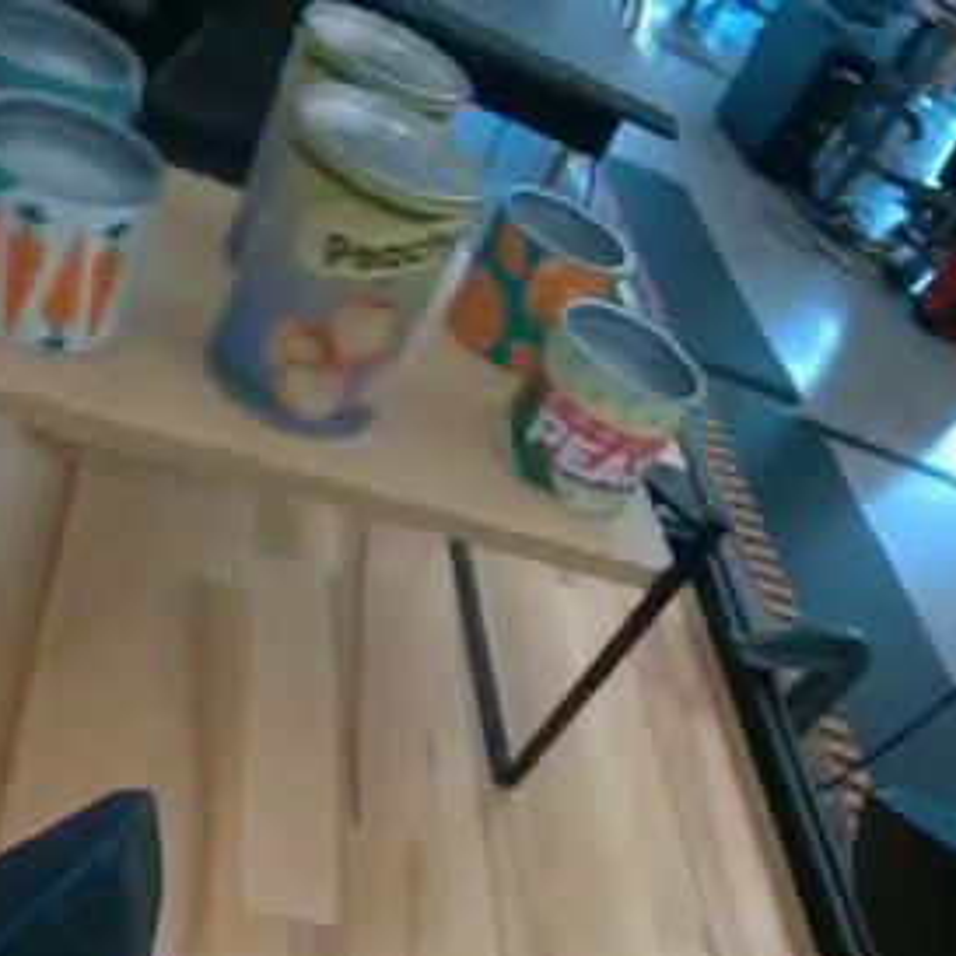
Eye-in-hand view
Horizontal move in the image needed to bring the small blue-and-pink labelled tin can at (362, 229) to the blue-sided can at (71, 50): left.
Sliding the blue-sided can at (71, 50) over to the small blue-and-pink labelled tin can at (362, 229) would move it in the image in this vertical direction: down.
